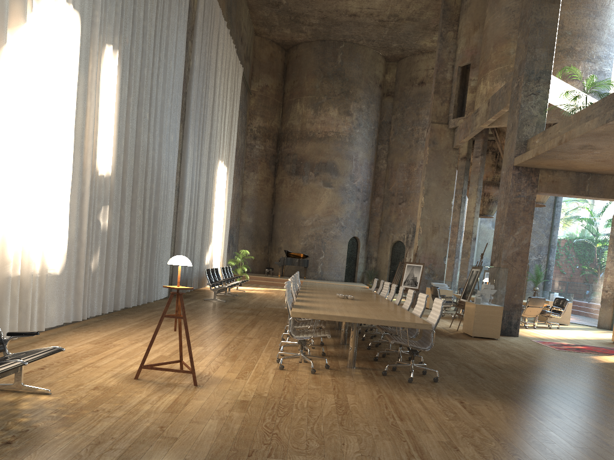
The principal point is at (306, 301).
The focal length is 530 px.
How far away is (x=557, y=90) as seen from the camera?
13.1 meters

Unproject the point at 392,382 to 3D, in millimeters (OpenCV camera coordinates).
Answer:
(1016, 967, 6263)

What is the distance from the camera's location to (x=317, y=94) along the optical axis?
81.8ft

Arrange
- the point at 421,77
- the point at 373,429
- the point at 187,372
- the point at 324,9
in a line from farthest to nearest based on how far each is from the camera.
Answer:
the point at 421,77 > the point at 324,9 > the point at 187,372 > the point at 373,429

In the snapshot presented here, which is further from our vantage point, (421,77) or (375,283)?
(421,77)

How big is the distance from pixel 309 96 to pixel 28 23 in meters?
20.4

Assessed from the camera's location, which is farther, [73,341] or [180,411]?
[73,341]

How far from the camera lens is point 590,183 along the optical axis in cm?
1186

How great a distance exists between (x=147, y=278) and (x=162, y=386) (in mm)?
6605

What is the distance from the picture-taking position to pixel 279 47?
25806 mm

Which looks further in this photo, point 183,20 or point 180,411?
point 183,20

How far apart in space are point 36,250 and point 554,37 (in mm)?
11405

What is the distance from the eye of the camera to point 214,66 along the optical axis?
52.7 feet

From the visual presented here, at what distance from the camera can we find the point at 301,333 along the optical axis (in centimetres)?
653

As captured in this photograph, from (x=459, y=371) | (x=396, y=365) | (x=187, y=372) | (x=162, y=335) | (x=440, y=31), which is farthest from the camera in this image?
(x=440, y=31)

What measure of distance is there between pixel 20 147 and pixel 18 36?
120 centimetres

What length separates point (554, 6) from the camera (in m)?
11.6

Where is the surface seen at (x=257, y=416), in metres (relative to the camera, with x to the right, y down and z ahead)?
(-0.42, 0.98, 4.48)

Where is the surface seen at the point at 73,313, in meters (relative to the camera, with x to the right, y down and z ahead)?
(-3.57, 0.19, 8.05)

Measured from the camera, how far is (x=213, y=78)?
52.4 feet

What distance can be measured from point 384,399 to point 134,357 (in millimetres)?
2999

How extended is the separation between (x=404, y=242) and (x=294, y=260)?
5.72m

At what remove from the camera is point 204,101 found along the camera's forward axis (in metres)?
15.2
